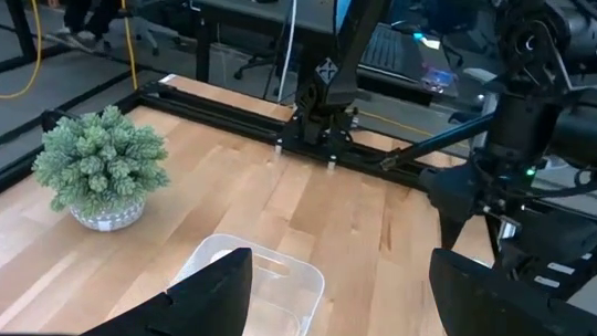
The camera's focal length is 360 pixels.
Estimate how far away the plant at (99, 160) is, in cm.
43.8
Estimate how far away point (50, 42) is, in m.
3.079
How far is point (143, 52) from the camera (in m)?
3.281
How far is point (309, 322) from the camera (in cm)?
42.9
